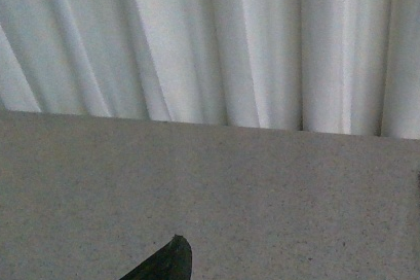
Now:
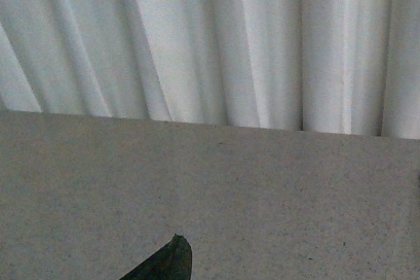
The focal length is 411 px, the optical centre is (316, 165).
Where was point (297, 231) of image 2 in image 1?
[296, 231]
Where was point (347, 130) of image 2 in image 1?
[347, 130]
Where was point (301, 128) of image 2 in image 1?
[301, 128]
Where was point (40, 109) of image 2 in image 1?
[39, 109]
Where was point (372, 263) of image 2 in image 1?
[371, 263]
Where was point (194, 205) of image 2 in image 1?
[194, 205]
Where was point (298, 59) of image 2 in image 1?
[297, 59]
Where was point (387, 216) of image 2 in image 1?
[387, 216]
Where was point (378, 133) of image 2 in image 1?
[377, 133]
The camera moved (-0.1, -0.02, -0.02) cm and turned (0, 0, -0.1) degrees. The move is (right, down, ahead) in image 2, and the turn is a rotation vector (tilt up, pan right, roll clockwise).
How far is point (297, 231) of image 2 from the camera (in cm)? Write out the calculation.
Match in image 1: (296, 231)
Lens distortion: small
Corrected for the turn = (296, 231) rotated by (0, 0, 0.1) degrees = (296, 231)
Parallax in x = 296 - 297 = -1 px, too small to triangulate
Depth ≈ 47.5 cm
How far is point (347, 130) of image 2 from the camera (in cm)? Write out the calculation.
Match in image 1: (347, 130)
Lens distortion: small
Corrected for the turn = (347, 130) rotated by (0, 0, 0.1) degrees = (347, 130)
Parallax in x = 347 - 347 = 0 px, too small to triangulate
Depth ≈ 69.9 cm
